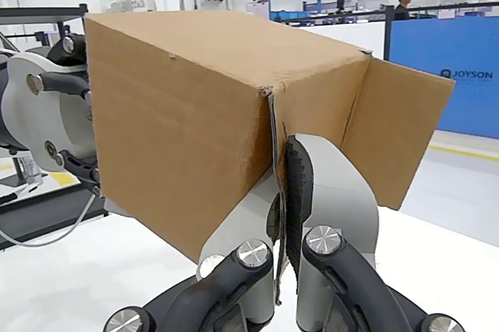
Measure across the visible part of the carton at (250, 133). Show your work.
True span ≈ 16.0 cm
Edge pixels: (95, 139), (436, 127)
Apparent span = √((436 − 95)² + (139 − 127)²) = 341 px
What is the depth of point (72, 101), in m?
0.20
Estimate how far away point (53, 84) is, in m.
0.18
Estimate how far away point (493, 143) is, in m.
2.66
